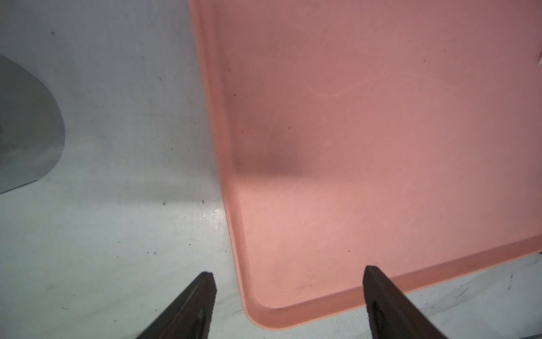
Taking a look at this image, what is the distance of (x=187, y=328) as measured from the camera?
0.069 metres

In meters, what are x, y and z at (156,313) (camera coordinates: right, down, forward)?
(-0.092, 0.105, 0.146)

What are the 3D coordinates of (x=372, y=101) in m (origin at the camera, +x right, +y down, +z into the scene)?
(0.068, -0.044, 0.133)

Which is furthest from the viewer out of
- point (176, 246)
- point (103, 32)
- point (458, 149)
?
point (458, 149)

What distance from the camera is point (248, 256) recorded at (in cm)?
14.9

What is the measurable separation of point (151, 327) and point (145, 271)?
92 mm

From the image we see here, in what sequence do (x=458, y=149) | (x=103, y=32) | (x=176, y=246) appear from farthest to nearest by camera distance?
1. (x=458, y=149)
2. (x=176, y=246)
3. (x=103, y=32)

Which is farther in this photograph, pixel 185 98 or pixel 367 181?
pixel 367 181

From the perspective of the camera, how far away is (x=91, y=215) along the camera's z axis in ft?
0.383

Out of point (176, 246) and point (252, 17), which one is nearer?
point (252, 17)

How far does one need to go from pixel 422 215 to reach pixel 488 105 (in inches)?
3.93

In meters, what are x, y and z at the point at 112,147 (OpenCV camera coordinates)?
(-0.094, -0.011, 0.110)

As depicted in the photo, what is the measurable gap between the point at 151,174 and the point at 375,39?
16.4cm

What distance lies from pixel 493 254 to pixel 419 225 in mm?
128

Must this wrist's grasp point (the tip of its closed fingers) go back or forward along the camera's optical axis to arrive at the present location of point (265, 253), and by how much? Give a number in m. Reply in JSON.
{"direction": "forward", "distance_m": 0.056}

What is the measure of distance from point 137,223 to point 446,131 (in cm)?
24.0

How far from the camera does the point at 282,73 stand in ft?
0.383

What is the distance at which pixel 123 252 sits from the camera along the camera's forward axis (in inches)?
5.02

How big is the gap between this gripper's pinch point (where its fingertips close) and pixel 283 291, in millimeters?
87

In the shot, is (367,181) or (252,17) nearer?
(252,17)

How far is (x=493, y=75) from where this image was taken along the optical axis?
0.148m

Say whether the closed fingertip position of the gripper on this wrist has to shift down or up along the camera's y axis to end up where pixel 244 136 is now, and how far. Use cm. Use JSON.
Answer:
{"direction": "up", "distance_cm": 7.0}

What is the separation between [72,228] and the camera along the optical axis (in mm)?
117

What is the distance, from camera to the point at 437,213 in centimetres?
17.8

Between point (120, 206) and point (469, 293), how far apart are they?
1.232ft

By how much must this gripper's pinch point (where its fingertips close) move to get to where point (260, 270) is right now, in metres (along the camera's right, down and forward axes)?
(-0.012, 0.027, 0.059)

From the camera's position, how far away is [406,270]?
0.628 ft
